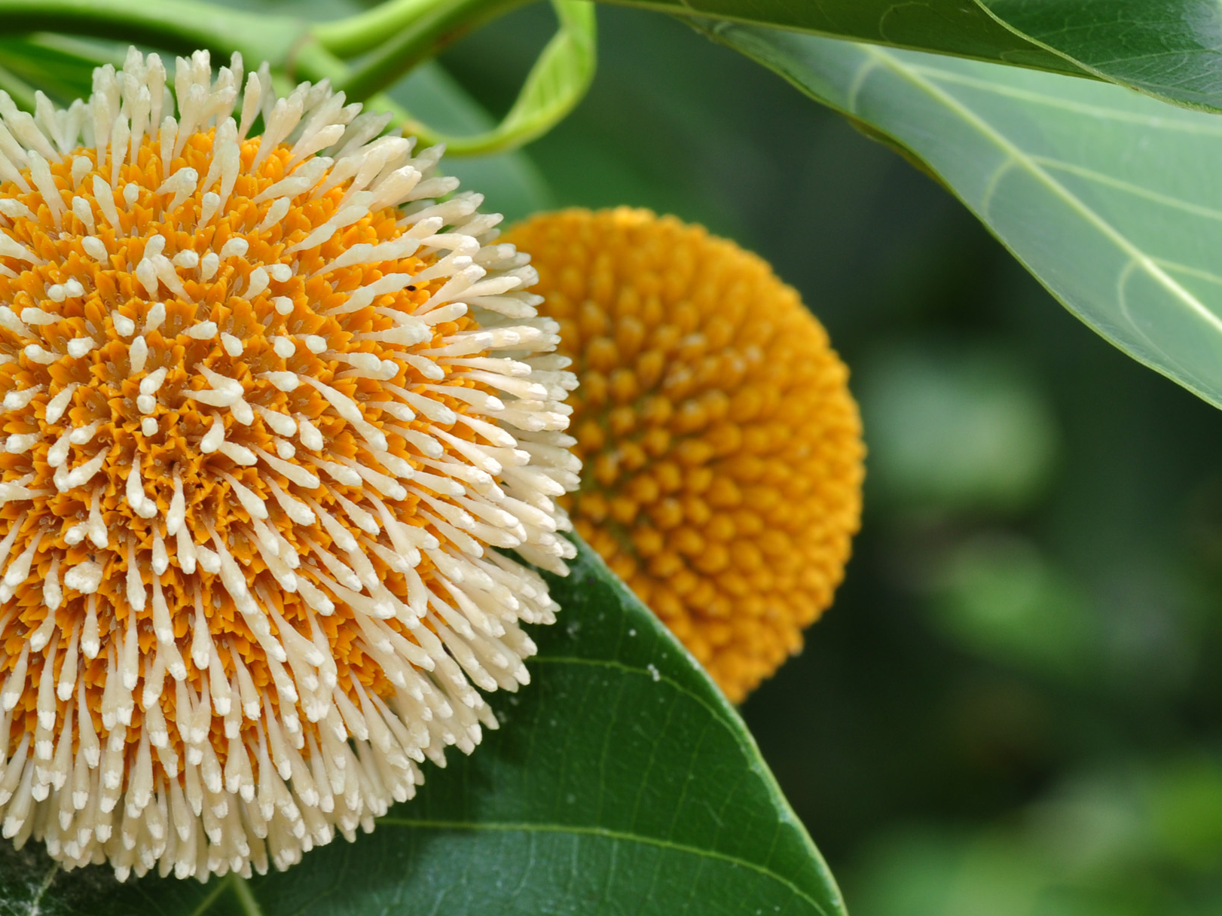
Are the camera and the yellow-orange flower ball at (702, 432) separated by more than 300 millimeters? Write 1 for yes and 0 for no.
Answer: 0
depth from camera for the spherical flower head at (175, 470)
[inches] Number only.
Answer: 4.7
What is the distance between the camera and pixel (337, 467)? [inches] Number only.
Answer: 4.7
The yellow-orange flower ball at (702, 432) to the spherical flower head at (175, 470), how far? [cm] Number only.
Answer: 5.1
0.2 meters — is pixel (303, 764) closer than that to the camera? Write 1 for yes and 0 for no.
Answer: 1
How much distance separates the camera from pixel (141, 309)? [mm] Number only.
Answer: 120
